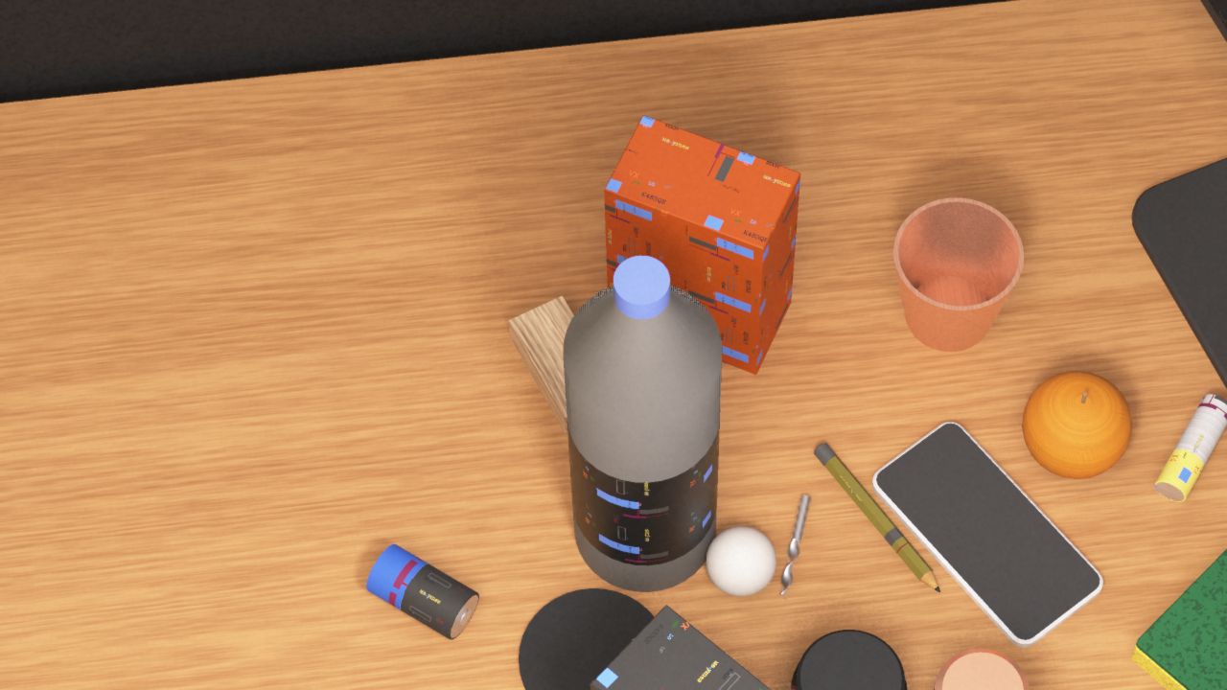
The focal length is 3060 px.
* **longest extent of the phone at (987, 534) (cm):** 15
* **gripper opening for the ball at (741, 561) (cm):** 4
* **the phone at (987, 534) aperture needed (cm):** 7
